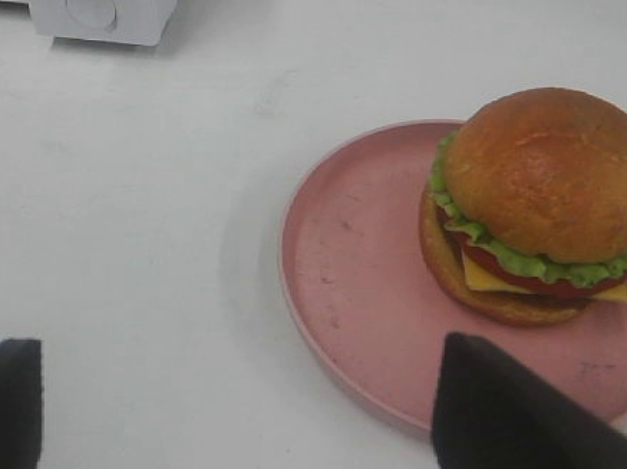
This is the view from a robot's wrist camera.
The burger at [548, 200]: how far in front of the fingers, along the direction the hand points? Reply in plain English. The remaining forward travel before the fingers are even with the burger at [548, 200] is 212 millimetres.
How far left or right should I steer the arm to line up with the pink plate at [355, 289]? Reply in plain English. Relative to the jaws, the side-to-side position of the pink plate at [355, 289] is 71 millimetres to the right.
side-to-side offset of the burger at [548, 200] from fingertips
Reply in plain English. In the left-right direction, the burger at [548, 200] is displaced from the claw by 150 millimetres to the right.
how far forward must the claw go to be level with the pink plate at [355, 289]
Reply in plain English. In the pointing direction, the distance still to close between the jaws and the pink plate at [355, 289] is 260 millimetres.
